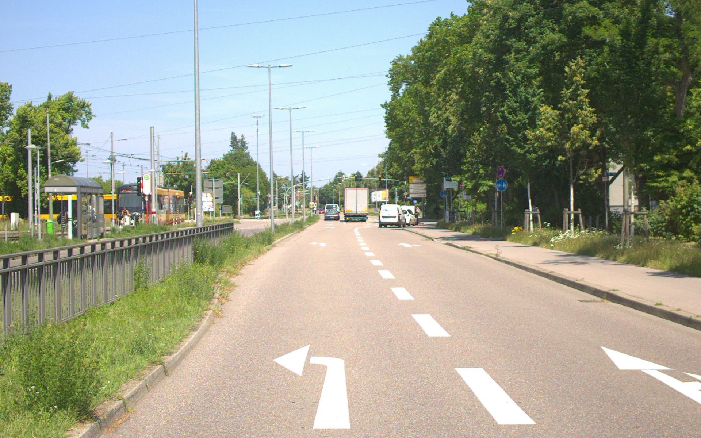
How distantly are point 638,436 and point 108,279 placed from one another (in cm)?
939

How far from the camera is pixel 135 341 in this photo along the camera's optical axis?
12.8 metres

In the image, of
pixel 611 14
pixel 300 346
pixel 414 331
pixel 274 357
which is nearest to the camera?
pixel 274 357

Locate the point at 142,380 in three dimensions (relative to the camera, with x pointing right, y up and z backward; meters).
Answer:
(-1.65, -1.33, -10.08)

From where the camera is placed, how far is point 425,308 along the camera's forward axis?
19.0 meters

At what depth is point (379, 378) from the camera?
11.2 metres

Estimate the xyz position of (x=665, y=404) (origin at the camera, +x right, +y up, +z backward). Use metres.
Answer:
(2.48, -1.48, -9.81)

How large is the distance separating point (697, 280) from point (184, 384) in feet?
50.3

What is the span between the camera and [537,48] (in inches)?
2065

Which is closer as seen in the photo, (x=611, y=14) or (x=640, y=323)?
(x=640, y=323)

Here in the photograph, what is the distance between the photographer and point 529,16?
52070mm

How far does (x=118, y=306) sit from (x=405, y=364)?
564 cm

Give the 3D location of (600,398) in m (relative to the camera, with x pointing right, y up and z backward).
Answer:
(2.04, -1.47, -10.09)

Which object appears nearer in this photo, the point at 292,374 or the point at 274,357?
the point at 292,374

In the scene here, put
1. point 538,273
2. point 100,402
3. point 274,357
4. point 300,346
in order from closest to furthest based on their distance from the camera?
point 100,402
point 274,357
point 300,346
point 538,273

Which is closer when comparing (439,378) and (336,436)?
(336,436)

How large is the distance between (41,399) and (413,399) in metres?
2.96

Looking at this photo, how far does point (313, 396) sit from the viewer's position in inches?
397

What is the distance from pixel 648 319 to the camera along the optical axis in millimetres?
17579

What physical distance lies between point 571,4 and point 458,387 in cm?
4703

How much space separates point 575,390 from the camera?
10.6m

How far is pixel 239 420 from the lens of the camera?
9016mm

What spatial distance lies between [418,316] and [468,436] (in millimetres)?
9225
